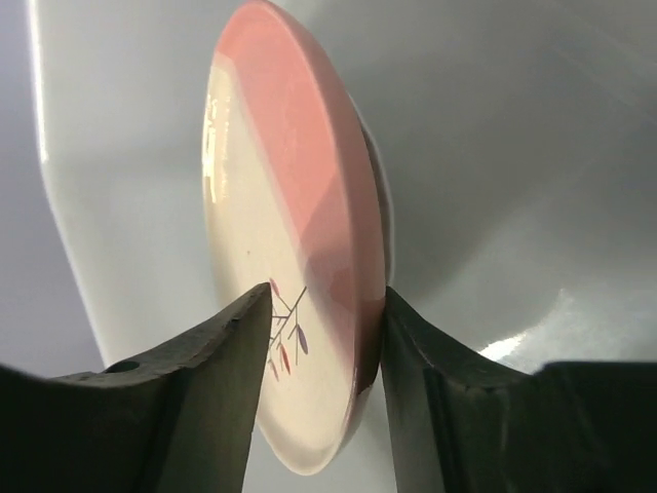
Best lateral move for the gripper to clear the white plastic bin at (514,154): left.
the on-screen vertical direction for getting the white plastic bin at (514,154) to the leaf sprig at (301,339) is down
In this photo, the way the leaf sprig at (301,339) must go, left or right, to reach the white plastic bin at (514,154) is right.
